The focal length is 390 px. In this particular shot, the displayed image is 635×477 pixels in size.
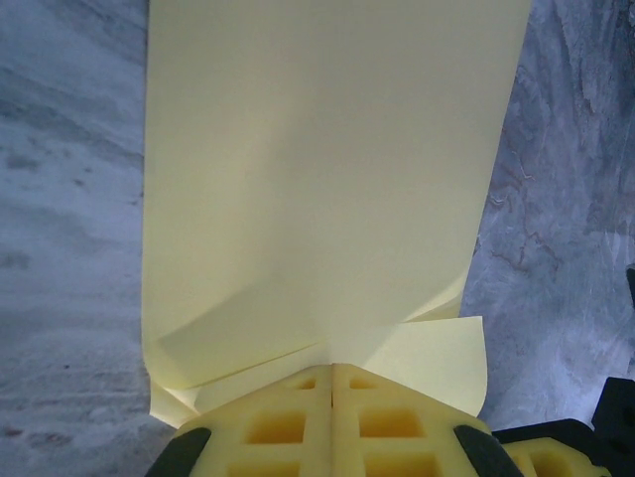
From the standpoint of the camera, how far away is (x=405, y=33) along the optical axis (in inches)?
3.53

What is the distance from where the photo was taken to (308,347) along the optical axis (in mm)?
88

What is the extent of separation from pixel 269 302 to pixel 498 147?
0.327 ft

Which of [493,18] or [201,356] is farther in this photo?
[493,18]

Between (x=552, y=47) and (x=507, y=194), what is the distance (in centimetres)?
5.9

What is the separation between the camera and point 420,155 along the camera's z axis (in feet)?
0.339

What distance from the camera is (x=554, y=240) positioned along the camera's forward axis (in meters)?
0.190

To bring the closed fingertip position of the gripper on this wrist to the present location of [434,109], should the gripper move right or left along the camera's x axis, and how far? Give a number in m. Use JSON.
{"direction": "right", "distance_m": 0.028}

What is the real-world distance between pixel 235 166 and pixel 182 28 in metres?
0.022

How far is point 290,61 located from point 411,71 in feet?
0.121

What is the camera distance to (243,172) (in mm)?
69

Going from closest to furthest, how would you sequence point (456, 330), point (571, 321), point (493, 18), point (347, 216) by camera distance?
point (347, 216) → point (493, 18) → point (456, 330) → point (571, 321)

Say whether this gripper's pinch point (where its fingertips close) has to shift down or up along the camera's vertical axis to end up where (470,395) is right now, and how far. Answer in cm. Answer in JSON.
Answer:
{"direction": "down", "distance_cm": 2.4}

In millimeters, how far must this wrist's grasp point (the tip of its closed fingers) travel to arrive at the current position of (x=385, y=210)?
45

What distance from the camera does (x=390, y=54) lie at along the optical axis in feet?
0.288

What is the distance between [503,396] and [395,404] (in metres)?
0.142

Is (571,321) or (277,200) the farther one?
(571,321)

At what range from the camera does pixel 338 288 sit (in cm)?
9.2

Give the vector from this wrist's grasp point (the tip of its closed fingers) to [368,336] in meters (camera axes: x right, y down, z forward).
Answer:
(0.011, -0.010, 0.009)

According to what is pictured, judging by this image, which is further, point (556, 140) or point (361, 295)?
point (556, 140)

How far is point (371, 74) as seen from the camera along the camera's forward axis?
8.5 centimetres

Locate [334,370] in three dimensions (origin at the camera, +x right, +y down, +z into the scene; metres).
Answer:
(0.003, 0.029, 0.085)

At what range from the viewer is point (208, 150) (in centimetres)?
6.4

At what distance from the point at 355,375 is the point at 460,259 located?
0.064 m

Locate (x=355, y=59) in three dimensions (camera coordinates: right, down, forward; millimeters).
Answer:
(7, -38, 81)

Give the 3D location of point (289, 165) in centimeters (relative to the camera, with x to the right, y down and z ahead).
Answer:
(-0.6, -1.4, 7.5)

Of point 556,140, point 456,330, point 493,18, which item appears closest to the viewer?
point 493,18
